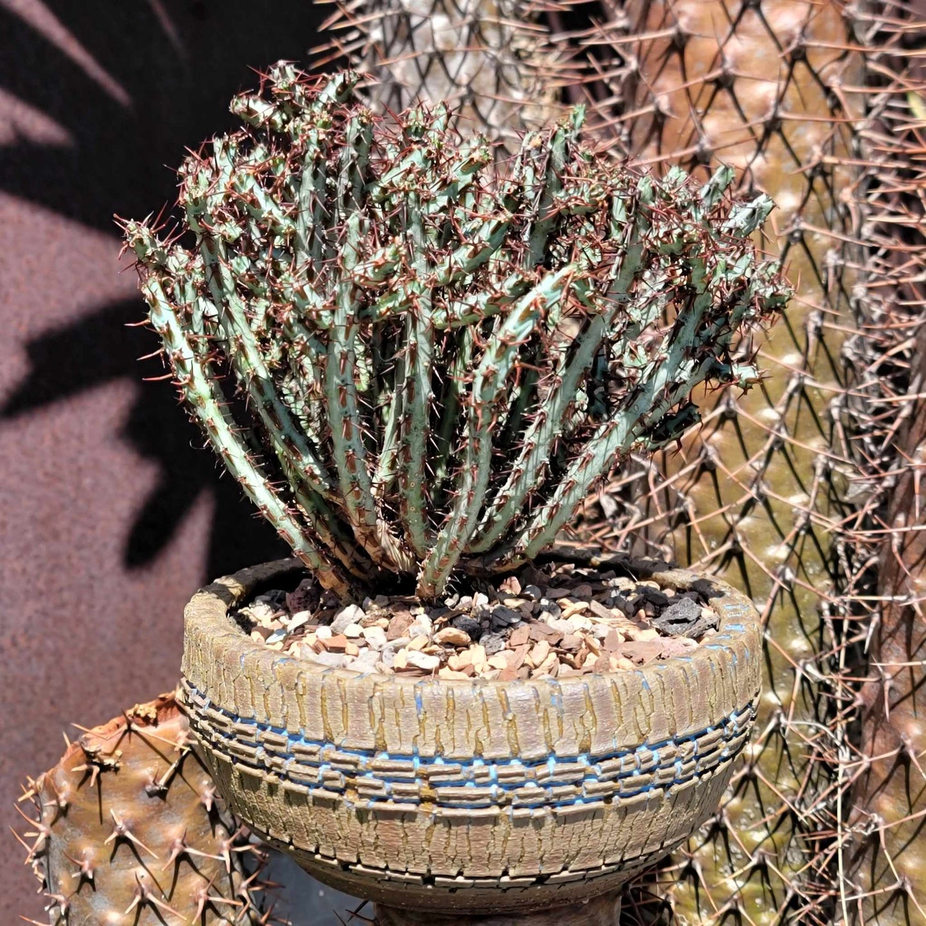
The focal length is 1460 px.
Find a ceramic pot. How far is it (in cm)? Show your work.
Location: (468, 759)
Opposite edges: (200, 750), (732, 764)
Apparent size = √((732 − 200)² + (764 − 750)²) = 532 px
Physical size ≈ 18.6 cm
Depth = focal length × physical size ÷ apparent size = 1460 × 18.6 ÷ 532 = 51.0 cm
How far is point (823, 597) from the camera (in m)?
0.727
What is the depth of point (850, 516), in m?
0.724
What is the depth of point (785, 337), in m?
0.736
